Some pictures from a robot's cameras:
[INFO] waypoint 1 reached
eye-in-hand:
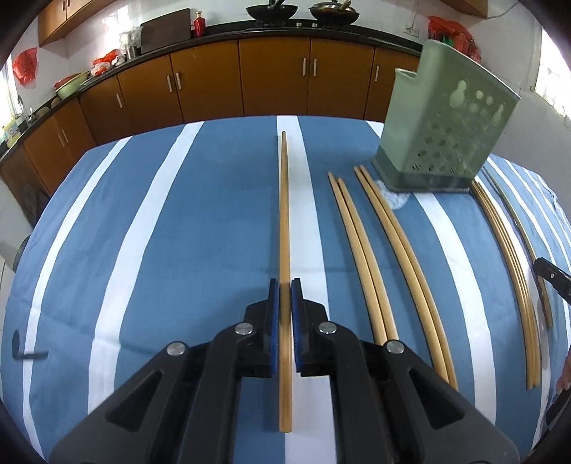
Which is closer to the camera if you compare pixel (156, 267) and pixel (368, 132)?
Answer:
pixel (156, 267)
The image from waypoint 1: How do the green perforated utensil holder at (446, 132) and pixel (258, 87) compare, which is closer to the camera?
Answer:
the green perforated utensil holder at (446, 132)
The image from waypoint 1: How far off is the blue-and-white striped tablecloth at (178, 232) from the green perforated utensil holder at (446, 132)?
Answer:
23.1 cm
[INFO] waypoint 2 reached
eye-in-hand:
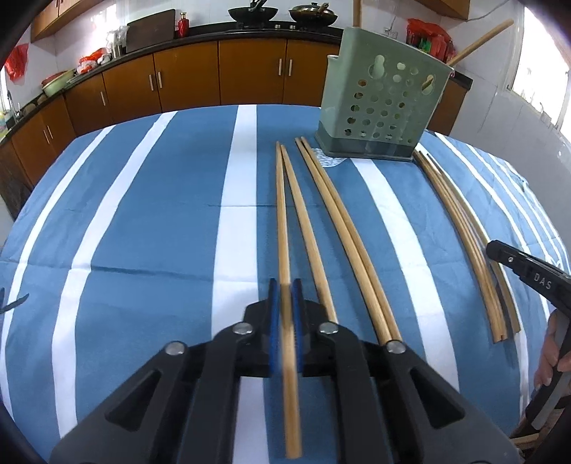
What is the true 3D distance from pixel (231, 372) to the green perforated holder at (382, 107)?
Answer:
24.0 cm
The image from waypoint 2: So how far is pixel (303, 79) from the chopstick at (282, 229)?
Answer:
129.1 cm
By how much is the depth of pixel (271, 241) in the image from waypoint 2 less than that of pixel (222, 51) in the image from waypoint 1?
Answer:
66.8 cm
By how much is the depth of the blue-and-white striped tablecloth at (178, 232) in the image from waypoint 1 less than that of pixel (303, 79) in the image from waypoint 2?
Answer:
91.2 cm
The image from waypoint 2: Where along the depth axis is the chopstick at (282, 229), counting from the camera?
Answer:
15.1 cm
